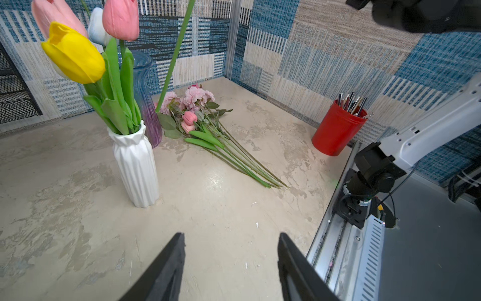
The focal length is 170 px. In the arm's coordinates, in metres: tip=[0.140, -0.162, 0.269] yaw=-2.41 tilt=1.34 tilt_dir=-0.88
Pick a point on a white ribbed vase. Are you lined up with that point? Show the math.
White ribbed vase: pixel (135, 161)
Going straight down, the gripper lands: below the image
Offset right in the image ≈ -0.142 m
Offset up in the image ≈ 0.156 m
Image right, in the arm's axes = (cos(yaw), sin(yaw)) = (cos(-2.41), sin(-2.41)) = (-0.744, -0.668)
Image up, in the arm's axes = (-sin(yaw), cos(yaw)) = (0.668, -0.744)
Move = offset right × image right + offset up × image up = -0.142 × (-0.744, -0.668) + 0.156 × (0.668, -0.744) = (0.210, -0.021) m
New position = tip + move = (0.140, -0.162) + (0.210, -0.021) = (0.350, -0.183) m
Distance to move = √(0.210² + (-0.021)²) = 0.211 m
Lined up (within 0.02 m)? 0.211 ≥ 0.02, so no
